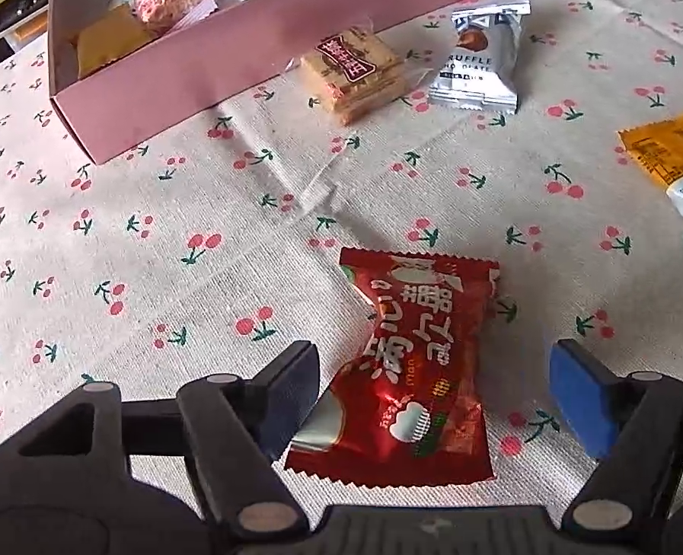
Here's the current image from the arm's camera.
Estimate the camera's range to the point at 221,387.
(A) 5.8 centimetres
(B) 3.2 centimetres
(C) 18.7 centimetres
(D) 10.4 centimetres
(D)
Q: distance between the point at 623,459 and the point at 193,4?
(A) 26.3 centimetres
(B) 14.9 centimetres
(A)
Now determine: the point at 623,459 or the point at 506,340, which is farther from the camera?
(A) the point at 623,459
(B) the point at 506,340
(B)
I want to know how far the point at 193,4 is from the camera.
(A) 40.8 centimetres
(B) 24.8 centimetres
(B)
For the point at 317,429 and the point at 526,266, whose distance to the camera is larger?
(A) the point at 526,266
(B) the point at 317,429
(A)
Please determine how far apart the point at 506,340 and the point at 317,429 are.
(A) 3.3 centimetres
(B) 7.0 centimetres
(B)
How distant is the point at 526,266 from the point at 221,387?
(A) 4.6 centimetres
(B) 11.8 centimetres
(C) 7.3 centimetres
(B)
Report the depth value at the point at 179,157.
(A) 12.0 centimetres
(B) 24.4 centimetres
(B)
